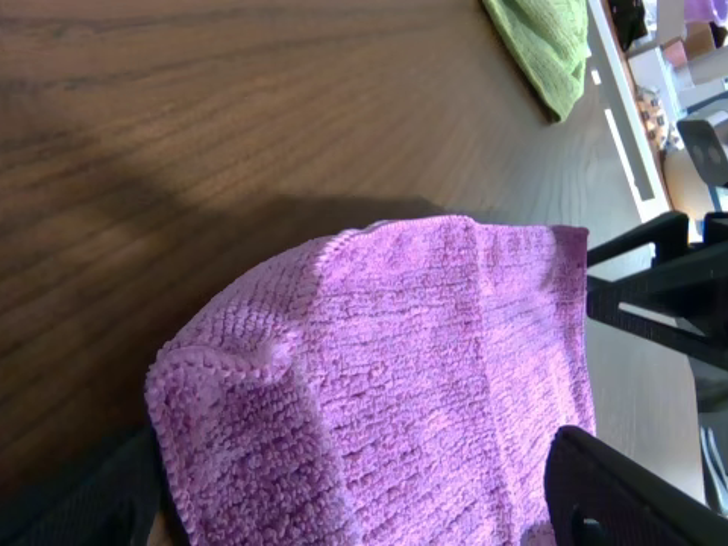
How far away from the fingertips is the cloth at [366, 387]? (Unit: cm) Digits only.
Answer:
5.6
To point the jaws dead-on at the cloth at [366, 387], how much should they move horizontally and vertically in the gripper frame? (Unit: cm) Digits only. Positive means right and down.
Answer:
0.7, 2.5
